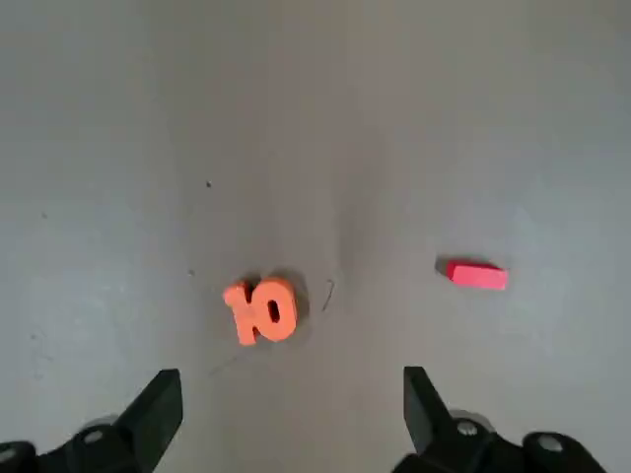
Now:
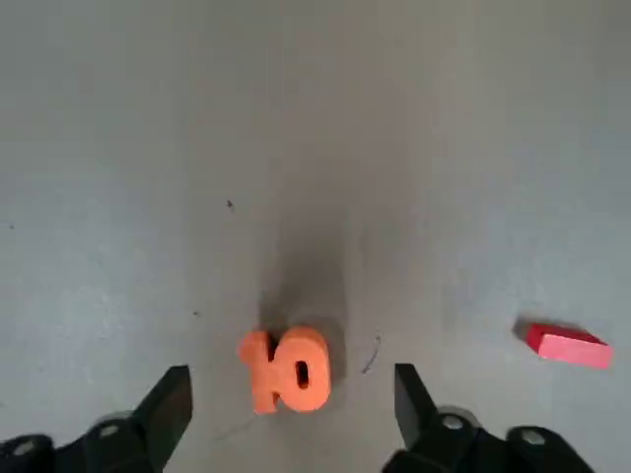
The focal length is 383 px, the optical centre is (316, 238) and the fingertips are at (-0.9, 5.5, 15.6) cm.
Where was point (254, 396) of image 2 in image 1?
[238, 331]
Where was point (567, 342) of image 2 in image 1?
[474, 271]
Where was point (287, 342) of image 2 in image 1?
[261, 287]
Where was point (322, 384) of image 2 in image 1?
[290, 317]
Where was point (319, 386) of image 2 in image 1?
[288, 319]
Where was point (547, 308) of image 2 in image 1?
[459, 247]
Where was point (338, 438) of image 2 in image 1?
[307, 361]
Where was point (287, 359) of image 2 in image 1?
[262, 300]
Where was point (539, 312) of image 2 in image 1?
[453, 251]
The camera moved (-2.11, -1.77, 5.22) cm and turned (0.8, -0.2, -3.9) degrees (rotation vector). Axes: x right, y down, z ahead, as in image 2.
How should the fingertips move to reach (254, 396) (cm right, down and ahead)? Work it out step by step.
In image 1: (238, 331)
Lens distortion: small
Without the rotation = (238, 331) rotated by (-0.8, 0.2, 3.9) degrees = (233, 331)
Disparity in y = 331 − 396 = -65 px
Pixels from centre = 331 − 238 = 93 px
Depth = (focal length × move down − pixels from centre × move ahead) / disparity = (383 × (-1.77) − 93 × 5.22) / (-65) = (-677.91 − 485.46) / (-65) = -1163.37 / (-65) = 17.9 cm
Right of the camera = (x − centre x) × depth / focal length = (254 − 316) × 17.9 / 383 = -2.9 cm
Down from the camera = (y − centre y) × depth / focal length = (396 − 238) × 17.9 / 383 = 7.4 cm
From the fingertips = (right, down, depth) − fingertips = (-2.9, 7.4, 17.9) − (-0.9, 5.5, 15.6) = (-2.0, 1.9, 2.3) cm
Would closing now pinch that exact spot? no
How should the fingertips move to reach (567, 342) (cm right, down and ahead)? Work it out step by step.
In image 1: (474, 271)
Lens distortion: small
Without the rotation = (474, 271) rotated by (-0.8, 0.2, 3.9) degrees = (473, 287)
Disparity in x = 473 − 567 = -94 px
Pixels from centre = 473 − 316 = 157 px
Depth = (focal length × move right − pixels from centre × move ahead) / disparity = (383 × (-2.11) − 157 × 5.22) / (-94) = (-808.13 − 819.54) / (-94) = -1627.67 / (-94) = 17.3 cm
Right of the camera ≈ 11.5 cm
Down from the camera ≈ 4.8 cm
From the fingertips = (right, down, depth) − fingertips = (11.5, 4.8, 17.3) − (-0.9, 5.5, 15.6) = (12.4, -0.7, 1.7) cm
Would closing now pinch that exact spot? no
